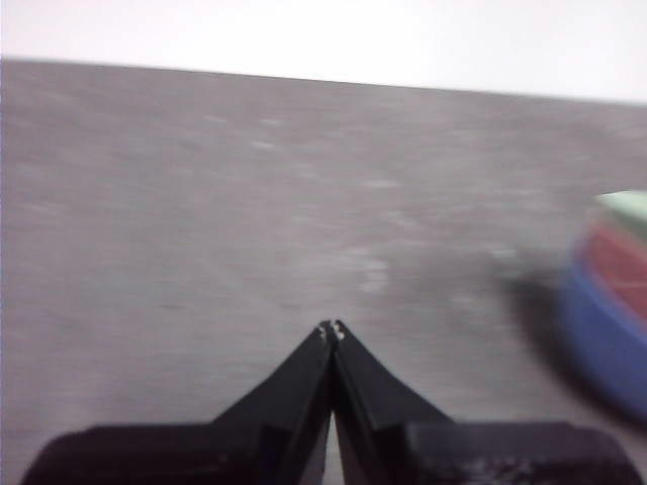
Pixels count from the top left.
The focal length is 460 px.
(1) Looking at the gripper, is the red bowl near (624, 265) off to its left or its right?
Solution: right
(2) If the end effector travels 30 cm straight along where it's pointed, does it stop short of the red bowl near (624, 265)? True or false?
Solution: false
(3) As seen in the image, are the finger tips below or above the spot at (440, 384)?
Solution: above
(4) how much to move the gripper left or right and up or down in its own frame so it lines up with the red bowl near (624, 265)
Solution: 15.8 cm to the right and 2.7 cm down
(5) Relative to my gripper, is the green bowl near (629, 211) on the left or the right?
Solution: right
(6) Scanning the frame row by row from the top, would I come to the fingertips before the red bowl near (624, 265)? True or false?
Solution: false
